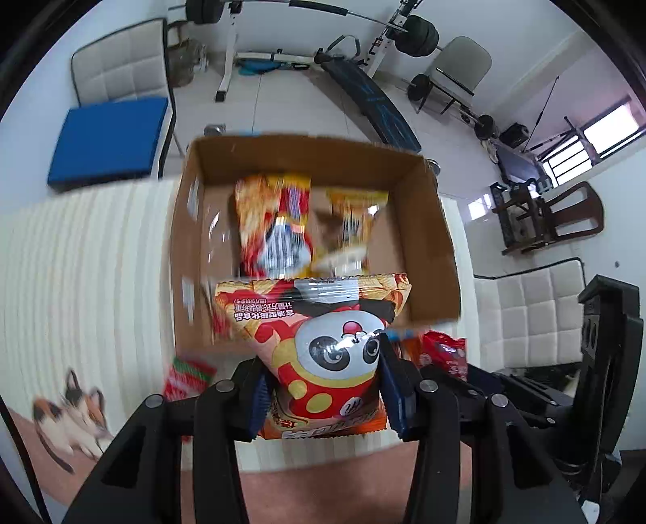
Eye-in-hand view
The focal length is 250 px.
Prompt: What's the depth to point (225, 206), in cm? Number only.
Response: 32.8

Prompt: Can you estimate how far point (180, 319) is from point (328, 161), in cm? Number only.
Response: 27.2

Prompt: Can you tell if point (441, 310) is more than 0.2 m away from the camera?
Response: Yes

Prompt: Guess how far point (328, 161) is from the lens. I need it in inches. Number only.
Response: 12.7

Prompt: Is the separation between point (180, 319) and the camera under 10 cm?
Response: No

